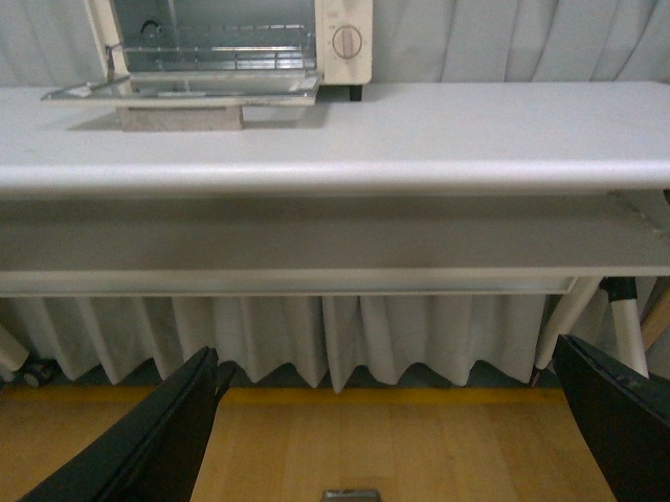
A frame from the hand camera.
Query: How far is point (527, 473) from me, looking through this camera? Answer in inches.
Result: The depth is 32.8 inches.
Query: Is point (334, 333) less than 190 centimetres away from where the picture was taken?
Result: Yes.
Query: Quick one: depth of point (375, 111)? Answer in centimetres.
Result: 63.9 centimetres from the camera.
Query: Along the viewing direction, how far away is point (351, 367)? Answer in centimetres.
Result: The depth is 95.3 centimetres.
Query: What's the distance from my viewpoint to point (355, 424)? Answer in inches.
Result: 35.6 inches.
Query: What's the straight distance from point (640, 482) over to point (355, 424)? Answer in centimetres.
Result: That's roughly 89.0 centimetres.
